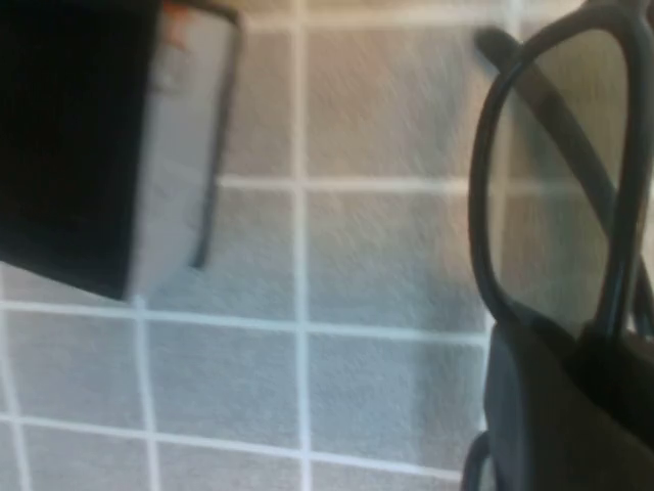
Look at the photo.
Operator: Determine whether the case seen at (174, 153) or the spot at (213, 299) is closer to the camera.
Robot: the case seen at (174, 153)
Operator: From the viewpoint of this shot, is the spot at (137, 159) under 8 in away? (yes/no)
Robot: yes
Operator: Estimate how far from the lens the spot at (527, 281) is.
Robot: 5.6 in
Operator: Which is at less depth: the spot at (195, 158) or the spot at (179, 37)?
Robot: the spot at (179, 37)
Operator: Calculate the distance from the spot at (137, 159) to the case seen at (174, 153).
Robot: 0.5 in
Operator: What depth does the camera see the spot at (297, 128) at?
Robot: 5.9 in
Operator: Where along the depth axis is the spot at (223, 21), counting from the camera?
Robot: 5.6 in
